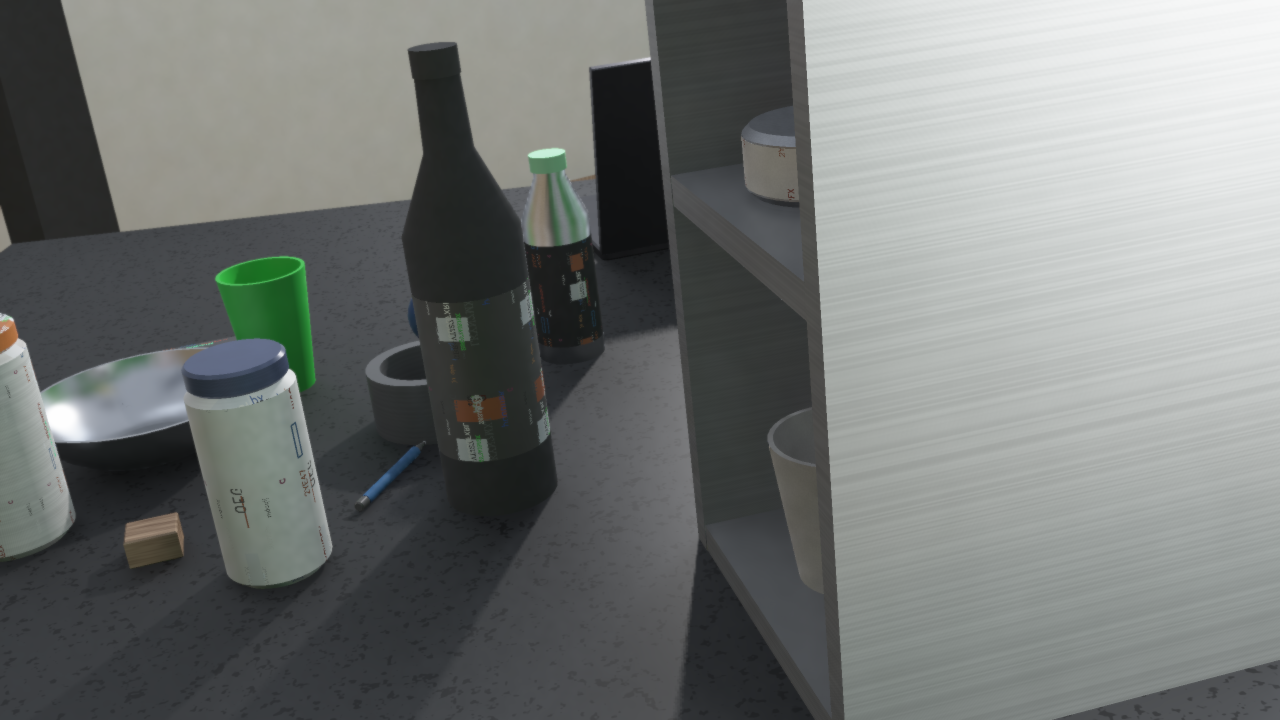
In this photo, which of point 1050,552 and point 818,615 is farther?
point 818,615

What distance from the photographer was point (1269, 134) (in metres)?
0.569

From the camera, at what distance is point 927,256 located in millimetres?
549

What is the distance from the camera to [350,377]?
116.1cm

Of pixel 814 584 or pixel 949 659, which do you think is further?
pixel 814 584

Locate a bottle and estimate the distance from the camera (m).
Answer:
(473,308), 0.847 m

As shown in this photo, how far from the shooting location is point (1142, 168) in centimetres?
56.0

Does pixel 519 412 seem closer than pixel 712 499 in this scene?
No

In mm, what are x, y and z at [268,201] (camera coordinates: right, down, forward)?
(-1030, -440, 3788)

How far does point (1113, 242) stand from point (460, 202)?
408 mm

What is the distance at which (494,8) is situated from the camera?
156.17 inches

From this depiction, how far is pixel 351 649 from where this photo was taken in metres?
0.770

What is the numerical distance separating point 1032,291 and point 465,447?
43.0cm

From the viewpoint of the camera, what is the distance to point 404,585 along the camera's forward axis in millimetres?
830

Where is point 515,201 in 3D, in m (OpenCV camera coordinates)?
(-0.150, -0.191, 1.644)

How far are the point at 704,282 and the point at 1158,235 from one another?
0.268 meters

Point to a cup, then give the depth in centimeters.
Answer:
[272,308], 110.0 centimeters

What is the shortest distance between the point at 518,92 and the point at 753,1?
3.436 metres

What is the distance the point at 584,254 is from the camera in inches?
43.79
